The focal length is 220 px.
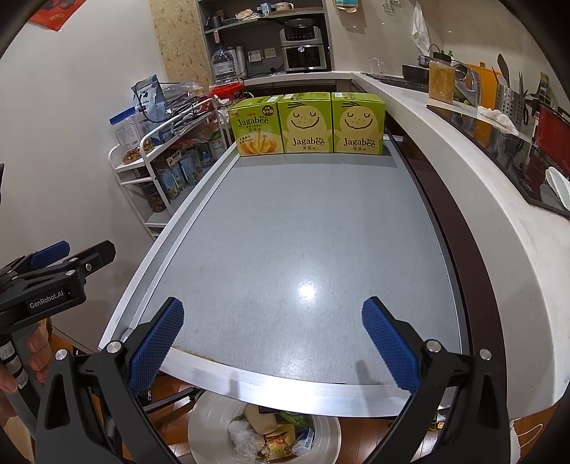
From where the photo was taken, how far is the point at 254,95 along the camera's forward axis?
1215mm

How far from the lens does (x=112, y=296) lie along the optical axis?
604mm

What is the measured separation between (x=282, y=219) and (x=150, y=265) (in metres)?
0.19

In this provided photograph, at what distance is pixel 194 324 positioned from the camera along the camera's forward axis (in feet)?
0.67

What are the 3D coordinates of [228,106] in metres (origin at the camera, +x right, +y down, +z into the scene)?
(-0.223, -0.644, 0.895)

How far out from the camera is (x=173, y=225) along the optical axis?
0.972 ft

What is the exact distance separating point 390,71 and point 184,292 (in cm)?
138.3

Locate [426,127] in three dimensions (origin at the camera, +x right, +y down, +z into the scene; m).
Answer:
(0.192, -0.143, 0.200)

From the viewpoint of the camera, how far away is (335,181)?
1.112 ft

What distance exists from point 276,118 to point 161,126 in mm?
398

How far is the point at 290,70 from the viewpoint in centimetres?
105.1

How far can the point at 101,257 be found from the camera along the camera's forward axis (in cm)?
12.9

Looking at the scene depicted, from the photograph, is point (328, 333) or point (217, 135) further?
point (217, 135)

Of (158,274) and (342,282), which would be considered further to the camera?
(158,274)

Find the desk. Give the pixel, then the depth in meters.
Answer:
(302, 232), 0.271 meters

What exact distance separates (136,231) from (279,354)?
2.522ft

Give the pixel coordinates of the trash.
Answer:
(259, 440)

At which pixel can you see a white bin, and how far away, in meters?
[210,424], 0.324 meters

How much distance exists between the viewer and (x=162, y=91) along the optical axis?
1.842ft

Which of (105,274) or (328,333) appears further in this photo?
(105,274)
